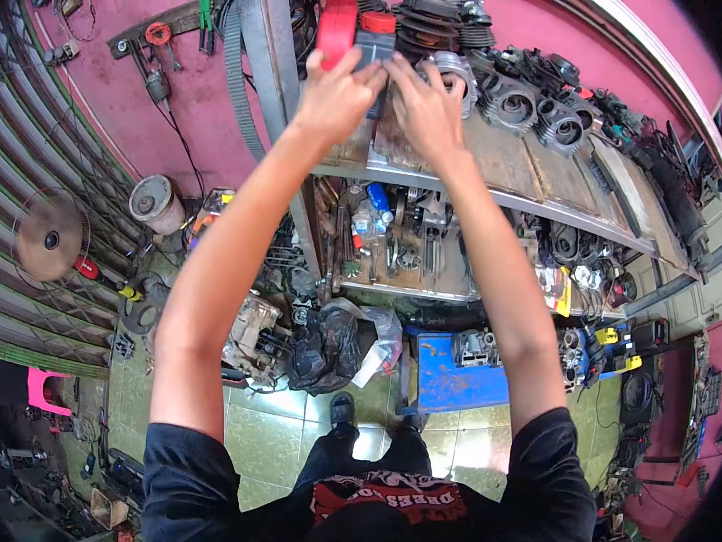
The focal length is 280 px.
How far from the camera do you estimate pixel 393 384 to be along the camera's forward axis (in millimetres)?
1303

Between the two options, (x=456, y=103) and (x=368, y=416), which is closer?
(x=456, y=103)

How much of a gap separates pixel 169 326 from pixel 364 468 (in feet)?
2.002

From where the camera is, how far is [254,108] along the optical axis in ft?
1.006

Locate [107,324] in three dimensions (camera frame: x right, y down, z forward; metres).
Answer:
(-1.583, 0.339, 1.181)

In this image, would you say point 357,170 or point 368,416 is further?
point 368,416

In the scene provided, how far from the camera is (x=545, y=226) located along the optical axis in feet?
3.162

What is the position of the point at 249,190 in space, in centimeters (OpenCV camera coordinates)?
(-10.6, -7.8, 24.3)

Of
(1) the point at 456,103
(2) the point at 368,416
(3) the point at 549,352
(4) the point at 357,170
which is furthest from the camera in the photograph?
(2) the point at 368,416

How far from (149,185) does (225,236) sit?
5.158ft

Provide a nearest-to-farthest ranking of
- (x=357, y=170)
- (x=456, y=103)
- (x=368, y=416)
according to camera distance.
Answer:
(x=456, y=103)
(x=357, y=170)
(x=368, y=416)

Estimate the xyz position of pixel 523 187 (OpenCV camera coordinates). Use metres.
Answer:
(0.290, -0.147, 0.418)

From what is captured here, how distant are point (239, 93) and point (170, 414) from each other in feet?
1.185

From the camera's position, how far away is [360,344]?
118.0 cm

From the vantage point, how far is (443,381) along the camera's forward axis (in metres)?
0.854

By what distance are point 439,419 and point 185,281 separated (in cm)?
140.3

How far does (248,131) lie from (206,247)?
0.663ft

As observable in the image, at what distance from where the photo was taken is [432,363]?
88.5cm

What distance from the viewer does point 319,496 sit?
224 millimetres

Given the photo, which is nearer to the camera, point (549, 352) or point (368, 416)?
point (549, 352)

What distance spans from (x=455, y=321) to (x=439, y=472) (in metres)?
0.801

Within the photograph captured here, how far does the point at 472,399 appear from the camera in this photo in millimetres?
847

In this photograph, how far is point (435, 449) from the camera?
3.782ft
